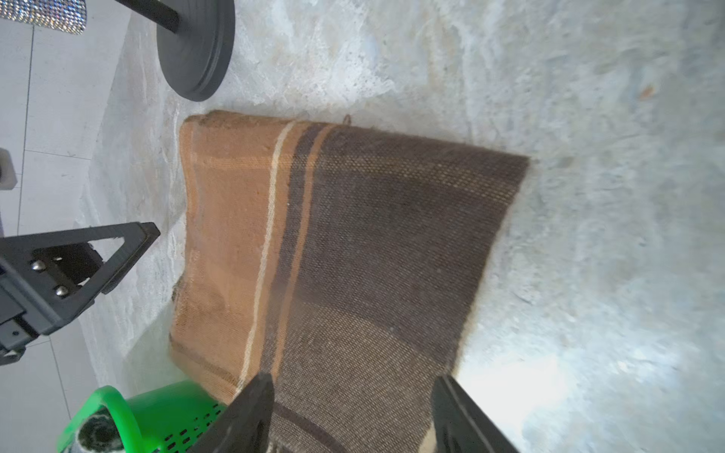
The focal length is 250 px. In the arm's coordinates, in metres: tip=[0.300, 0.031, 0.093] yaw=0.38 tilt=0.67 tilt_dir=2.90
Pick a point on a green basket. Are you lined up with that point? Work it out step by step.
Green basket: at (162, 420)
Where the gripper would land if lowered vertically: (419, 314)
Error right in the picture ≈ -0.222 m
Error up in the picture ≈ -0.125 m
Picture right, in the arm's axes = (cos(yaw), sin(yaw)) = (cos(0.38), sin(0.38)) = (0.929, 0.371)
Picture up, in the arm's axes = (-sin(yaw), cos(yaw)) = (-0.371, 0.929)
Move = error right × picture right + error up × picture up = -0.222 × (0.929, 0.371) + (-0.125) × (-0.371, 0.929) = (-0.160, -0.198) m
New position = tip + move = (0.300, 0.031) + (-0.160, -0.198) = (0.140, -0.167) m
Distance to move = √((-0.160)² + (-0.198)²) = 0.255 m
Lined up (within 0.02 m)? 0.255 ≥ 0.02, so no
